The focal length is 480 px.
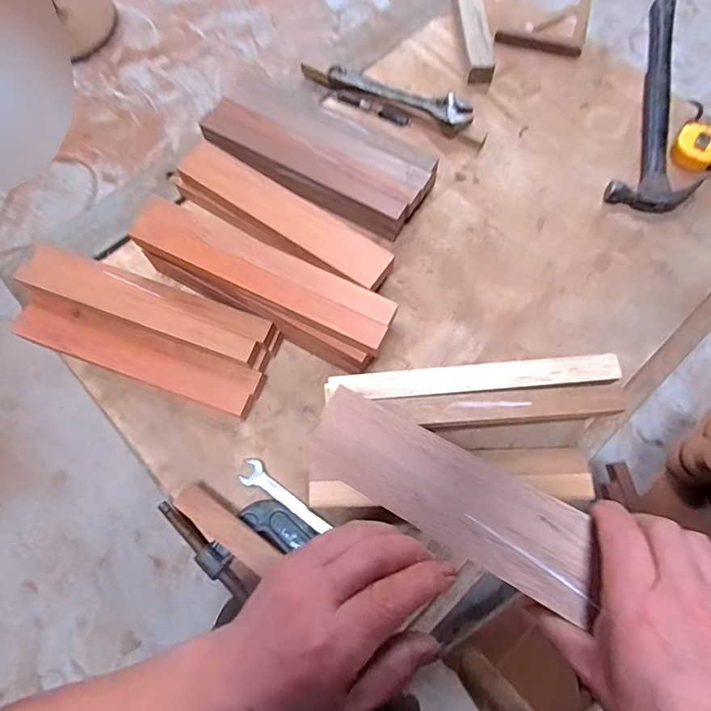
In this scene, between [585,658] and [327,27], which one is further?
[327,27]

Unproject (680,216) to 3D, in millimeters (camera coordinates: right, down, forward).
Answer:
(466, -200, 689)

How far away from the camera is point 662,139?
719 mm

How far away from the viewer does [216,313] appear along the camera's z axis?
58.7cm

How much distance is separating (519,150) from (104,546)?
4.247 ft

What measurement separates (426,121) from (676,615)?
70.6 cm

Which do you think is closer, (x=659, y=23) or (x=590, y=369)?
(x=590, y=369)

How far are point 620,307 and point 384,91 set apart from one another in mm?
479

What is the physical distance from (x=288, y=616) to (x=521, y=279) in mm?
558

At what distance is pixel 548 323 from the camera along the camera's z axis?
65.2 centimetres

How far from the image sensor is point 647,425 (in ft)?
4.280

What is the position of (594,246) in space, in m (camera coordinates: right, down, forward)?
(0.341, -0.155, 0.687)

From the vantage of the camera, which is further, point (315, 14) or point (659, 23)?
point (315, 14)

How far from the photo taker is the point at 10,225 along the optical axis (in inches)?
60.31

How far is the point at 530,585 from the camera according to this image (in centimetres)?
29.0

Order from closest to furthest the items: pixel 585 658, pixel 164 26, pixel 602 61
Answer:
pixel 585 658
pixel 602 61
pixel 164 26

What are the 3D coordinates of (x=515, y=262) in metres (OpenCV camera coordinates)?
(0.226, -0.131, 0.682)

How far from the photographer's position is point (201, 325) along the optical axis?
585 millimetres

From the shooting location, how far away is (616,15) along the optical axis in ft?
5.738

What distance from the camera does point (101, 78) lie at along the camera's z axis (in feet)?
5.640

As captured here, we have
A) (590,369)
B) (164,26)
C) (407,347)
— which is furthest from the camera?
(164,26)

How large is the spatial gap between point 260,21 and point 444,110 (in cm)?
148.2

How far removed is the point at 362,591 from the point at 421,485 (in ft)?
0.288
